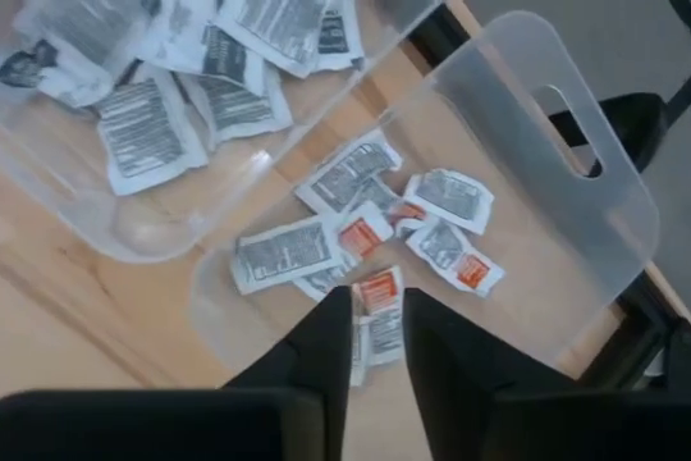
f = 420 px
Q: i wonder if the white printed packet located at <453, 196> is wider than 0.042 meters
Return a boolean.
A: False
